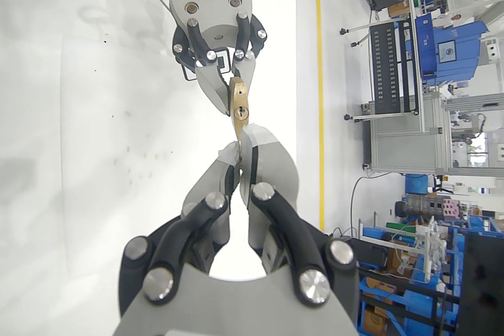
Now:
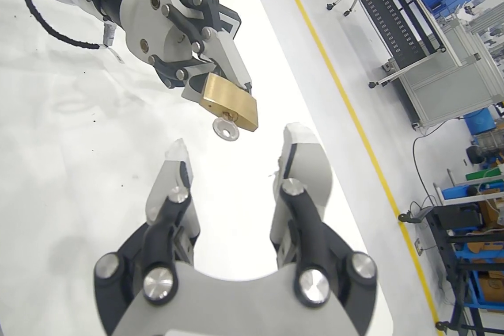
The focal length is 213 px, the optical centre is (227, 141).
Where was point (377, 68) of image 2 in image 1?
[357, 105]
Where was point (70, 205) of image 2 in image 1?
[54, 115]
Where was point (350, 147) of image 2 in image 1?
[308, 164]
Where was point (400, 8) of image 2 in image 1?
[399, 61]
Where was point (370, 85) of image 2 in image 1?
[346, 117]
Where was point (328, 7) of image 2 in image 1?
[341, 31]
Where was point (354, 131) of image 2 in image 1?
[315, 151]
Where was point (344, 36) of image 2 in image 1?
[343, 64]
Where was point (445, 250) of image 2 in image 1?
hidden
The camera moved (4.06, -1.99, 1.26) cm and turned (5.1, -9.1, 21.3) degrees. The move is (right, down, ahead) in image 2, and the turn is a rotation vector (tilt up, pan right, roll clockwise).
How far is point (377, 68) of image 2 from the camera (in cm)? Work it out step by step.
In image 1: (357, 105)
Lens distortion: small
With the camera's turn undone = (357, 105) rotated by (-5.1, 9.1, -21.3) degrees = (383, 66)
Shift in x = 383 - 377 = 6 px, too small to triangulate
Estimated depth ≈ 252.1 cm
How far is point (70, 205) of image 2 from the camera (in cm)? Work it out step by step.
In image 1: (54, 115)
Lens distortion: too large to triangulate
Estimated depth ≈ 25.7 cm
